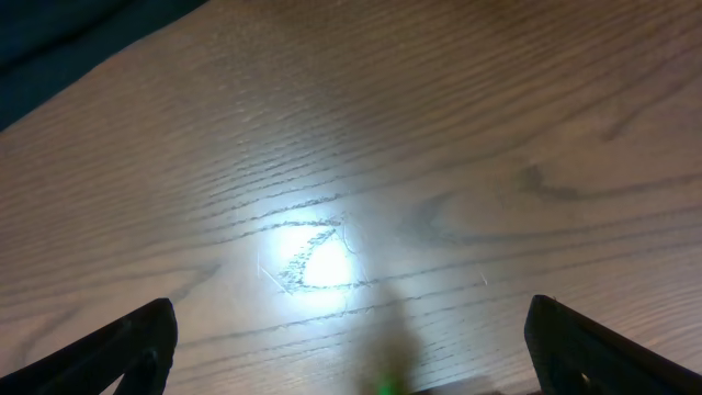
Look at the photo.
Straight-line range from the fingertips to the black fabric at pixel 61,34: twenty-two centimetres.
